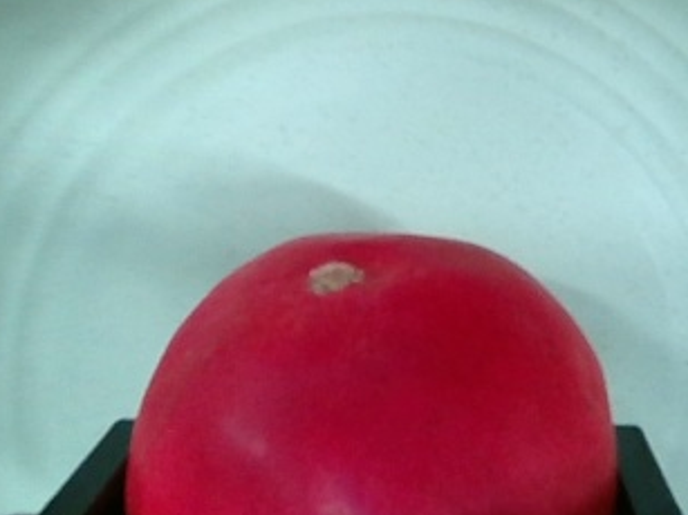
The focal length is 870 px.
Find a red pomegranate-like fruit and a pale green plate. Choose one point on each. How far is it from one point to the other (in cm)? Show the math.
Red pomegranate-like fruit: pixel (375, 451), depth ≈ 11.2 cm
Pale green plate: pixel (370, 30), depth ≈ 18.8 cm
Difference in the image plane ≈ 6.4 cm
Depth difference = 18.8 - 11.2 = 7.6 cm
Total distance = √(difference in the image plane² + depth difference²) = √(6.4² + 7.6²) = 9.9 cm
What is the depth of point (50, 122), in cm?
17.7
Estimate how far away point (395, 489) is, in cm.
11.0
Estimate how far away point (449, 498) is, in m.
0.11
